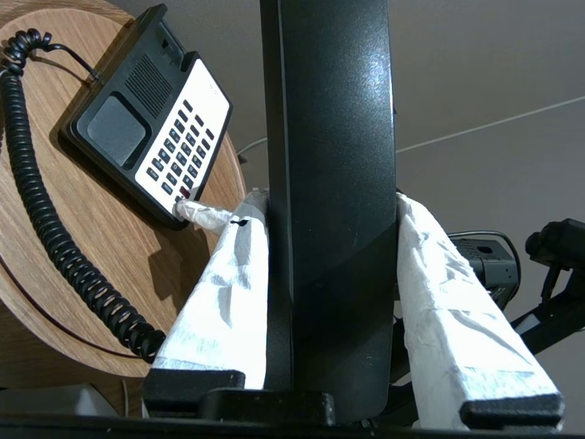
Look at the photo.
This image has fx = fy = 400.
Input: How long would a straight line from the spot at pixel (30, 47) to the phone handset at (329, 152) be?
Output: Roughly 34.0 cm
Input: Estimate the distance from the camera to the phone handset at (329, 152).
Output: Roughly 12.3 cm
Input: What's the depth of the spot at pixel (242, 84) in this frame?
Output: Roughly 75.1 cm
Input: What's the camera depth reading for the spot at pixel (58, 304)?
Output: Roughly 31.6 cm
